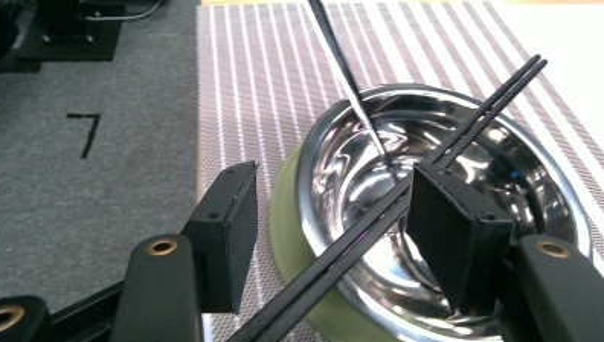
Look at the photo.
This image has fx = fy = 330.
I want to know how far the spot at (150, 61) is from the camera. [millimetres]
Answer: about 1161 mm
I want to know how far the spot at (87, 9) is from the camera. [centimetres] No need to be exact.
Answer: about 125 cm
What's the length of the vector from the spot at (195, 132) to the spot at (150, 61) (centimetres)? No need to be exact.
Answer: about 36 cm
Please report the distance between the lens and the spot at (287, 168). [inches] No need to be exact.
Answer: about 8 in
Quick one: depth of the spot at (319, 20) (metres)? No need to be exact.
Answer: about 0.17 m
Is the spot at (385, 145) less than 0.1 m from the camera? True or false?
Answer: false
